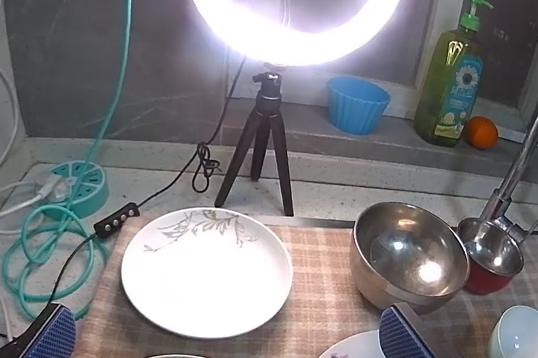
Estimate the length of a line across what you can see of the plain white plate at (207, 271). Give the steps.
Actual size ≈ 18.0 cm
Edges: (120, 273), (292, 273)
Size in the image = 292 - 120 = 172 px
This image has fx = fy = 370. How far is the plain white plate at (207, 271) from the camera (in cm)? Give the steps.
Depth = focal length * actual size / size in the image = 370 * 18.0 / 172 = 38.7 cm
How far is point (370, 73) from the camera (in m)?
0.633
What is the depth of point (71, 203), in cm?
47.9
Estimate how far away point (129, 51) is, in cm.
49.8
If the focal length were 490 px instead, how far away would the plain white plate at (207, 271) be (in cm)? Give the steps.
Depth = focal length * actual size / size in the image = 490 * 18.0 / 172 = 51.3 cm
